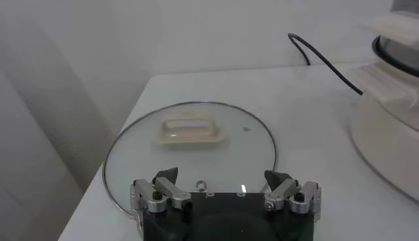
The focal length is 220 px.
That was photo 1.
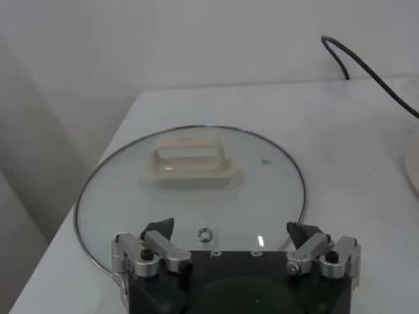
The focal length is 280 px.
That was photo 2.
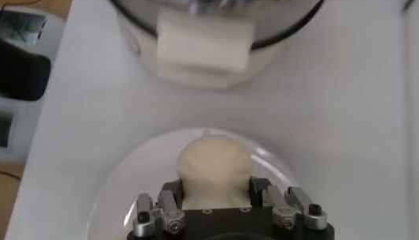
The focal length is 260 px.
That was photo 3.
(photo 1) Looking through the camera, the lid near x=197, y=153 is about 34.8 cm away.
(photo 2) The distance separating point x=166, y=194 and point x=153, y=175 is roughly 2.8 cm.
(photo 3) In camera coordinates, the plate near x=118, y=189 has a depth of 36.8 cm.
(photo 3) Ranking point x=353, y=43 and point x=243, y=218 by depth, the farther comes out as point x=353, y=43.
